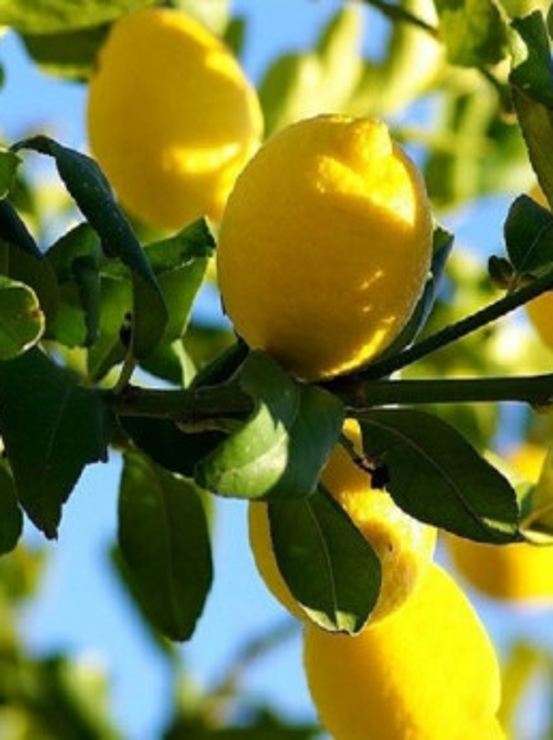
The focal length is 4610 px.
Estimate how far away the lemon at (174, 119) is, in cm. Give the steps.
Endpoints: (172, 9), (172, 232)
Real size ≈ 8.1 cm
Apparent size = 232 − 9 = 223 px
Depth = focal length × real size ÷ apparent size = 4610 × 8.1 ÷ 223 = 167.4 cm
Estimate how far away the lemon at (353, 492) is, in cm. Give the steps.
Endpoints: (352, 419), (307, 622)
Real size ≈ 6.2 cm
Apparent size = √((352 − 307)² + (622 − 419)²) = 208 px
Depth = focal length × real size ÷ apparent size = 4610 × 6.2 ÷ 208 = 137.4 cm
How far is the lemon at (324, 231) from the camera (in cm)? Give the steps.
Endpoints: (324, 115), (324, 379)
Real size ≈ 7.4 cm
Apparent size = 379 − 115 = 264 px
Depth = focal length × real size ÷ apparent size = 4610 × 7.4 ÷ 264 = 129.2 cm
